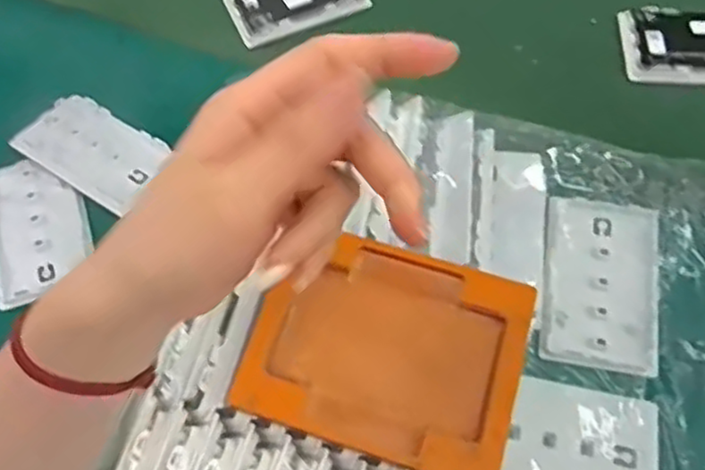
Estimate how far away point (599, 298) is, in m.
0.421
